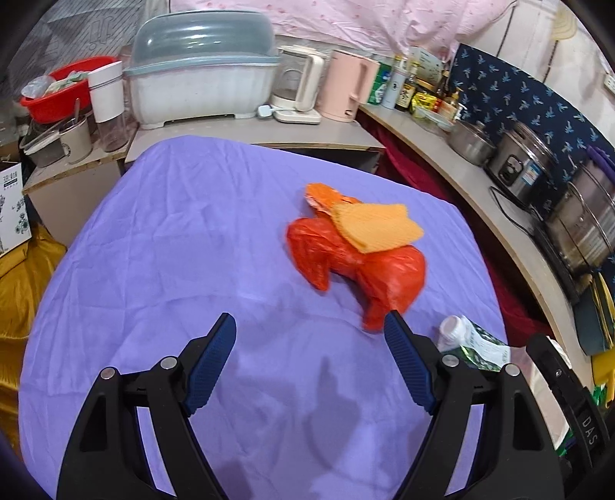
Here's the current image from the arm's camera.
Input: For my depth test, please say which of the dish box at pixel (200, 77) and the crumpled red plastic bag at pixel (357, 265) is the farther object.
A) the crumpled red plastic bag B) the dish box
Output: B
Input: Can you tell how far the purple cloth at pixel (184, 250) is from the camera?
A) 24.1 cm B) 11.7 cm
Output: A
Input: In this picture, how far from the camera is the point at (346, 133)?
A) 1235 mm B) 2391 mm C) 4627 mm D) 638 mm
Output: D
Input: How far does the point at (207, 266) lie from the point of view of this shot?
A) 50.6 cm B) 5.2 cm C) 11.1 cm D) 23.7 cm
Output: D
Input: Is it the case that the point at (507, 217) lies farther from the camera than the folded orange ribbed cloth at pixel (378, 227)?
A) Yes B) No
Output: A
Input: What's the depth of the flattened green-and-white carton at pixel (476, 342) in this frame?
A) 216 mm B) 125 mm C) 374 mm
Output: A
